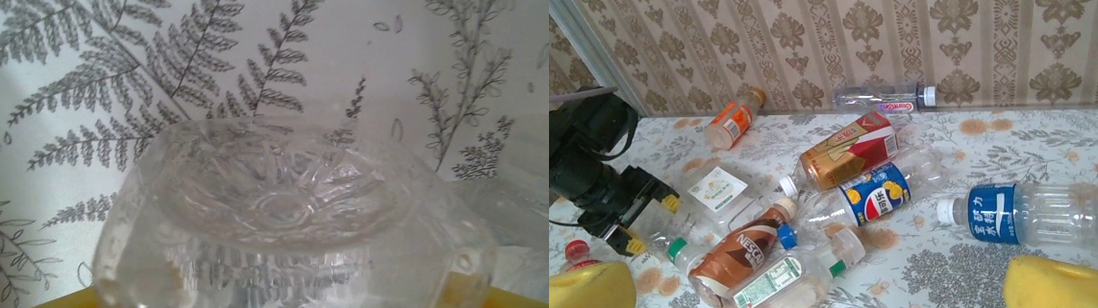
- How far is the fingertip position from the Pepsi bottle seen at column 877, row 192? [centimeters] No need to be exact.
- 38 cm
- Estimate the straight-line distance from the gripper tips to the blue-labelled bottle seen at column 999, row 213. [centimeters] No need to be exact.
- 36 cm
- From the fingertips, how far forward (along the gripper axis) is the red-gold bottle seen at column 850, row 152? [centimeters] No need to be exact.
- 40 cm
- sideways + vertical offset from gripper axis to the green-labelled bottle seen at column 768, row 286
[centimeters] No need to be exact.
- Left: 5 cm / down: 24 cm
- How far would my fingertips travel in a straight line to get to the brown Nescafe bottle seen at column 739, row 254? [centimeters] No need to be exact.
- 38 cm
